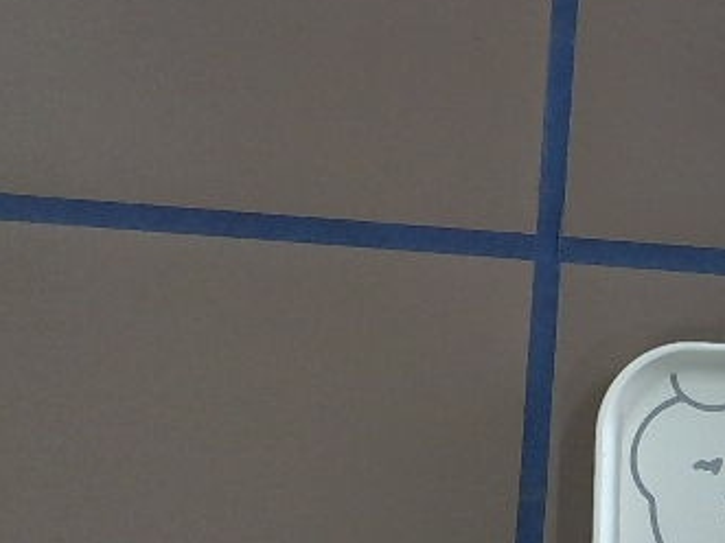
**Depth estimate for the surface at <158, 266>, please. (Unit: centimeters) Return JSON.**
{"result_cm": 38.7}

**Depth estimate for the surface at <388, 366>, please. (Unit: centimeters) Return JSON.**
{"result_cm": 37.6}

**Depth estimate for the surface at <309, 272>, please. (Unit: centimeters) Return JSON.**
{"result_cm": 38.3}

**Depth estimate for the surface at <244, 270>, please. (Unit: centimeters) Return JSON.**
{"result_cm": 38.4}

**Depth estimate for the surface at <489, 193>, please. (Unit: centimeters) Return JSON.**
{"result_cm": 38.1}

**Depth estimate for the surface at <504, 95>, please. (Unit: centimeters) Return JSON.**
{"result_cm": 38.5}

